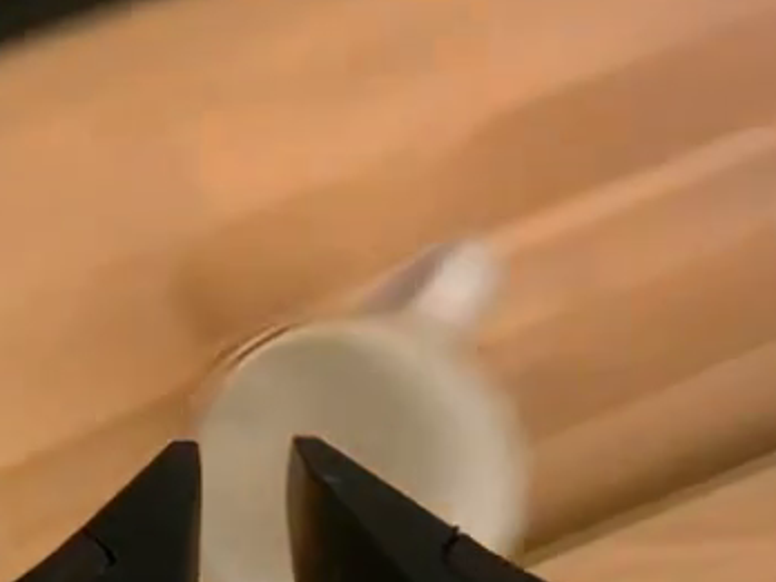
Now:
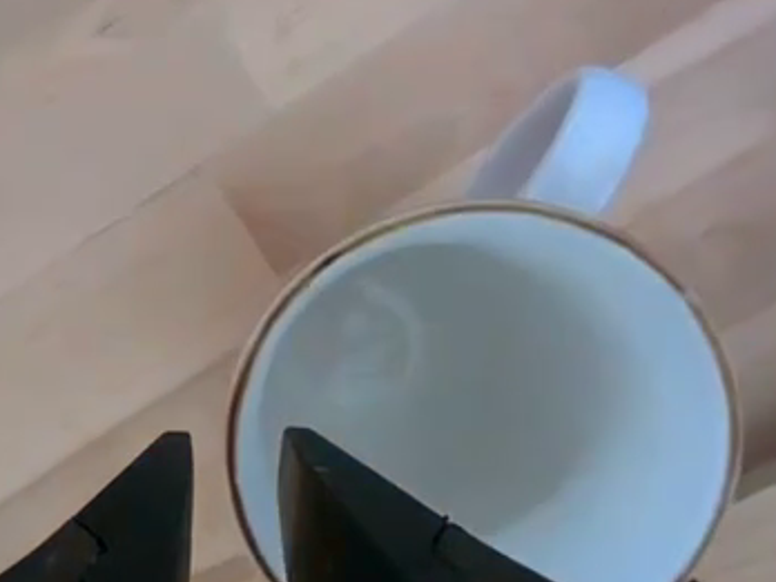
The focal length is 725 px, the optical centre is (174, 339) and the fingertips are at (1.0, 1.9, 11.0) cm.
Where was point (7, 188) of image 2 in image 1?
out of view
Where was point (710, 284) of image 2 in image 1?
[531, 403]
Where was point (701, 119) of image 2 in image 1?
[538, 285]
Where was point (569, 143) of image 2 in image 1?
[430, 297]
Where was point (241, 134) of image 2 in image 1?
[190, 231]
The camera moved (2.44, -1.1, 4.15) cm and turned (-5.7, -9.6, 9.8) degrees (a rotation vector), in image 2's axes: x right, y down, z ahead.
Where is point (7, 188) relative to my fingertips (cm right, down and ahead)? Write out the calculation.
Same point in image 1: out of view, so can't triangulate
Depth by eye ≈ 25.8 cm
Right of the camera = (x − centre x) × depth / focal length = (7 − 174) × 25.8 / 725 = -5.9 cm
Down from the camera = (y − centre y) × depth / focal length = (188 − 339) × 25.8 / 725 = -5.4 cm
Offset = (right, down, depth) − fingertips = (-5.9, -5.4, 25.8) − (1.0, 1.9, 11.0) = (-6.9, -7.3, 14.8) cm
Between the fingers? no
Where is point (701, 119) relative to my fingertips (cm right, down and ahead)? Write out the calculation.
Same point in image 1: (538, 285)
Lens distortion: small, but the shift is too small to rely on once the turn is undone
Depth by eye ≈ 23.1 cm
Right of the camera ≈ 17.0 cm
Down from the camera ≈ -7.1 cm
Offset = (right, down, depth) − fingertips = (17.0, -7.1, 23.1) − (1.0, 1.9, 11.0) = (16.0, -9.0, 12.1) cm
Between the fingers? no
